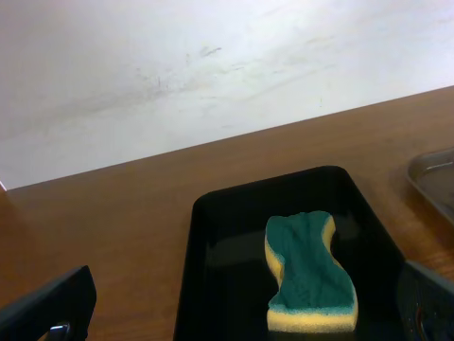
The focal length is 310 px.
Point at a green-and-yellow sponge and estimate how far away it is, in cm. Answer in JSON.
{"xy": [313, 307], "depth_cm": 23.0}
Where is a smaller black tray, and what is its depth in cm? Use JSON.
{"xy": [229, 284], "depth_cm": 31.1}
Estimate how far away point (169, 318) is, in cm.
29.3
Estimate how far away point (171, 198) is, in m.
0.482
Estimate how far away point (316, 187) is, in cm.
37.1
